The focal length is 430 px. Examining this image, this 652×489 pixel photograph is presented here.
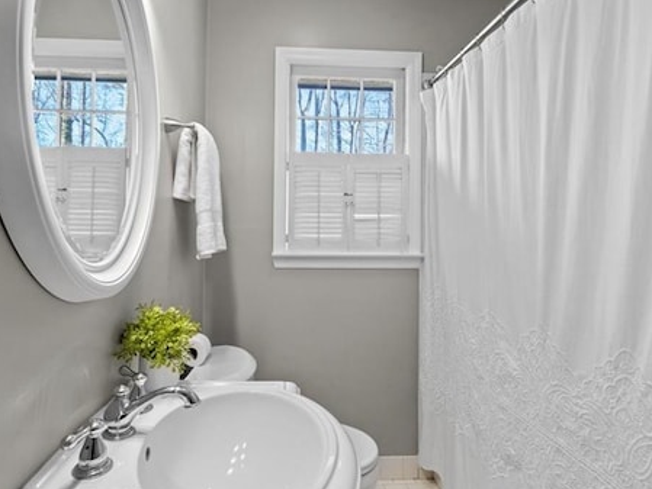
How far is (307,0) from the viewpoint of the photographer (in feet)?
6.99

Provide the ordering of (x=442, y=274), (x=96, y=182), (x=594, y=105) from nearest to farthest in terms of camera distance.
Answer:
(x=96, y=182), (x=594, y=105), (x=442, y=274)

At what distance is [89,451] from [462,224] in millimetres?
1472

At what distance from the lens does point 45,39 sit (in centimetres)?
68

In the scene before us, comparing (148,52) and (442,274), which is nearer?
(148,52)

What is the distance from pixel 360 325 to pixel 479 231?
83 cm

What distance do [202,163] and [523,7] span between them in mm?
1130

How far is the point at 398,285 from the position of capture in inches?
87.2

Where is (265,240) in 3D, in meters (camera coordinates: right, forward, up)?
(-0.31, 2.13, 0.02)

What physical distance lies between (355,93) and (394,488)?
198cm

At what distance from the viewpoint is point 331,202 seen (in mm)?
2166

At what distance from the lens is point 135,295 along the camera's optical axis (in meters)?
1.14

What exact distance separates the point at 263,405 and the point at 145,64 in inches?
37.6

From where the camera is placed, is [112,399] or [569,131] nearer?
[112,399]

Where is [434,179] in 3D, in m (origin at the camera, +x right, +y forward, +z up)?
(0.51, 2.07, 0.31)

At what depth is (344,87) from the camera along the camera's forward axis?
2234mm

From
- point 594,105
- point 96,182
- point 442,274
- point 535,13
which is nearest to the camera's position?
point 96,182

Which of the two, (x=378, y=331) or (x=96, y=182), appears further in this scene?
(x=378, y=331)

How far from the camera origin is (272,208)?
2.13 meters

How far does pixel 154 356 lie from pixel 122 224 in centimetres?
33

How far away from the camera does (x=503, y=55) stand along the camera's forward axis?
142cm

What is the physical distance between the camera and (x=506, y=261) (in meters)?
1.43

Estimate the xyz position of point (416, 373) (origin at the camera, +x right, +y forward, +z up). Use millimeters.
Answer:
(450, 2241, -656)
